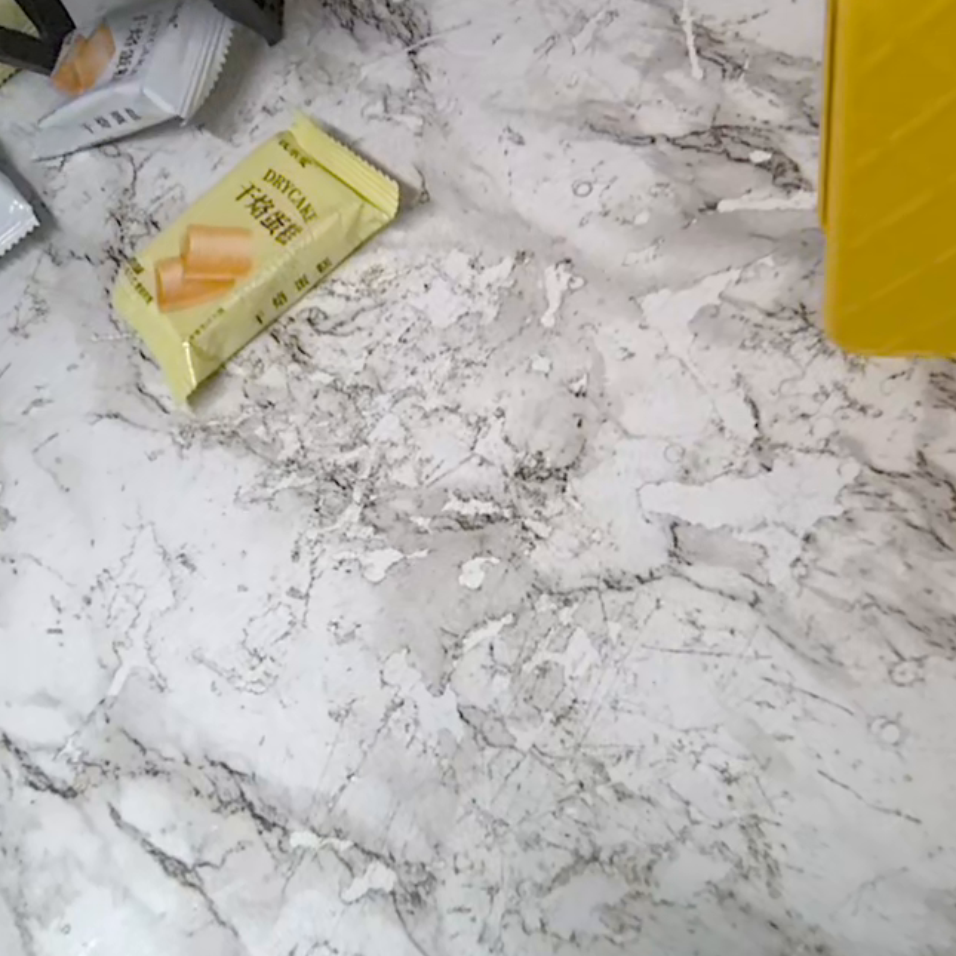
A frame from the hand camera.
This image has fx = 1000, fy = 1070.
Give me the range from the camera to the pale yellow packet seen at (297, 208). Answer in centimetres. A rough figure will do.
about 30 centimetres
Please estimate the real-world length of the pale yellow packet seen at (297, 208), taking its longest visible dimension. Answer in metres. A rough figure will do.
about 0.08 metres
